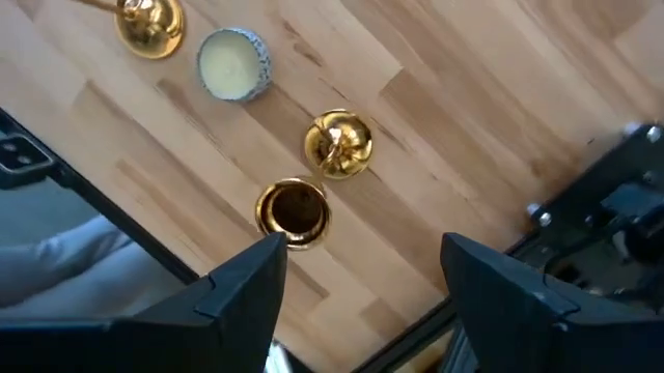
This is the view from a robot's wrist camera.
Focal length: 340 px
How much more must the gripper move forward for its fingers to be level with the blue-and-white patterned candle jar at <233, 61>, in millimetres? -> 215 mm
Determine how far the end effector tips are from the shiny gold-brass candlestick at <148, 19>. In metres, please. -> 0.321 m
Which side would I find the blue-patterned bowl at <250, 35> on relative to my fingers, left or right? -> left
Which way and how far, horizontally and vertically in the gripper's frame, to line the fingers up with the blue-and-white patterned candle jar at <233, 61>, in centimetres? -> 10.2 cm to the left, 5.6 cm up
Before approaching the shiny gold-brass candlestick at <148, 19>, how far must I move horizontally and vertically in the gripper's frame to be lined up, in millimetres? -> 185 mm to the left, 93 mm up
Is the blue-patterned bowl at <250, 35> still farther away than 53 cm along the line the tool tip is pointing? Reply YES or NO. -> NO
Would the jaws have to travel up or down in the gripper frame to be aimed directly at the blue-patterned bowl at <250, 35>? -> up
